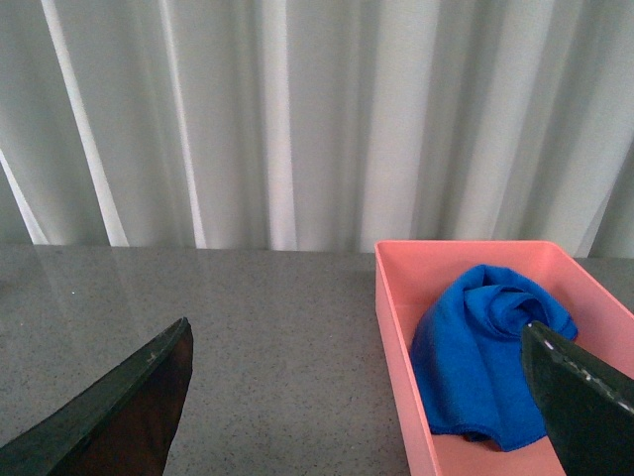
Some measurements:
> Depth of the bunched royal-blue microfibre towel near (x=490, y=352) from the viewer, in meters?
I'd estimate 0.415m.
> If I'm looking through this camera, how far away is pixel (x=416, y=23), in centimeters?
I'd say 52.3cm.
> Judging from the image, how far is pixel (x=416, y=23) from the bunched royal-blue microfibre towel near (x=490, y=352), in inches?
Roughly 16.8in.
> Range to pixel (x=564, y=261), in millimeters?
512mm.
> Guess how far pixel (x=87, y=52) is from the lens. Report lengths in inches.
Pixel (x=87, y=52) sits about 22.0in away.
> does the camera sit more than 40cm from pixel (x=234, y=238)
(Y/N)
Y
